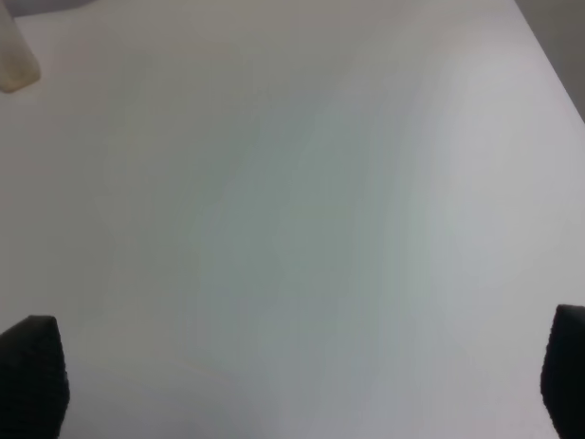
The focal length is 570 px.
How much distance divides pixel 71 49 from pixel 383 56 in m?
0.29

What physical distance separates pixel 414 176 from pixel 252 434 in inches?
8.34

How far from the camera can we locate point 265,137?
45.0 cm

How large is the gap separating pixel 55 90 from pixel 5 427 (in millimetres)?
465

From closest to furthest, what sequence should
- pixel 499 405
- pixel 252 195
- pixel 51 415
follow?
pixel 51 415 < pixel 499 405 < pixel 252 195

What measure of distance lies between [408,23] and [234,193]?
0.25m

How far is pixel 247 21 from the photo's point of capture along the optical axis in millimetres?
556

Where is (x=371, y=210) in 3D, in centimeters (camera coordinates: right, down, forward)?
(5.5, -0.6, 39.6)

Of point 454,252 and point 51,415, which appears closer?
point 51,415

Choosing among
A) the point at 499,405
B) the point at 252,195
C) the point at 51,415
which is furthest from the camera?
the point at 252,195

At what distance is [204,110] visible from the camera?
47.6 cm

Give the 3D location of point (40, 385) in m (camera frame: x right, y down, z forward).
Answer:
(-0.047, 0.031, 0.108)

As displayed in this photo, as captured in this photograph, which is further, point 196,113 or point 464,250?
point 196,113

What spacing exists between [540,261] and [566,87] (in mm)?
224

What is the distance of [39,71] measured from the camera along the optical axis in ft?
1.71

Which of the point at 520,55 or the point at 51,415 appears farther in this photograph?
the point at 520,55

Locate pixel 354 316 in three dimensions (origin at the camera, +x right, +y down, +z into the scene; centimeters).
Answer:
(3.7, 5.9, 34.6)

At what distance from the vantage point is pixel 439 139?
17.14 inches

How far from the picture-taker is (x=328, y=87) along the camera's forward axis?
19.04 inches

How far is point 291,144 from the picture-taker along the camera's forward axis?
17.47 inches

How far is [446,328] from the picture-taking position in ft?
1.11

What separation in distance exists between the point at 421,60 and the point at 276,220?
0.21 meters

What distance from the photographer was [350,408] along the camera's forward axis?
311 mm
